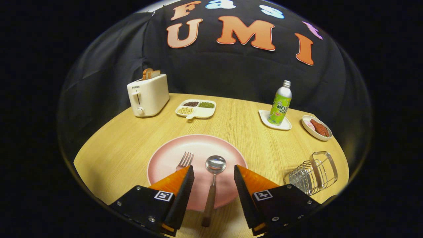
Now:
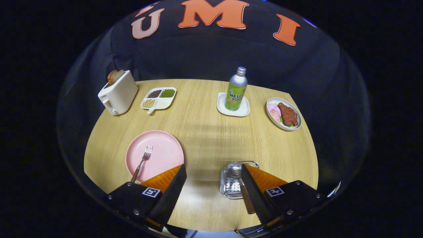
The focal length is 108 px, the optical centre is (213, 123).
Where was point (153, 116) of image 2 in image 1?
[191, 124]
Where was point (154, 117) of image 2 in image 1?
[193, 125]
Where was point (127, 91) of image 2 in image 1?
[161, 94]
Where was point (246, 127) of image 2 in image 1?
[292, 138]
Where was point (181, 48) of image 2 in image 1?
[218, 66]
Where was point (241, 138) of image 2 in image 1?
[292, 148]
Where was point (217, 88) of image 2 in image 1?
[255, 106]
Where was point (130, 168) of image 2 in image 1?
[150, 180]
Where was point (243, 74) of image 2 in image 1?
[289, 86]
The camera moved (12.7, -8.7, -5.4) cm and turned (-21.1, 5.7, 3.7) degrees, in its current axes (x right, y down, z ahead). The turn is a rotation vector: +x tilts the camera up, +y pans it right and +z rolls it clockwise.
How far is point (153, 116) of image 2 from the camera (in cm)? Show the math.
Match in image 1: (191, 124)
Lens distortion: too large to triangulate
Depth by eye ≈ 37.5 cm
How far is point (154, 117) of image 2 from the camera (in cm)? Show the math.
Match in image 1: (193, 125)
Lens distortion: too large to triangulate
Depth by eye ≈ 37.3 cm
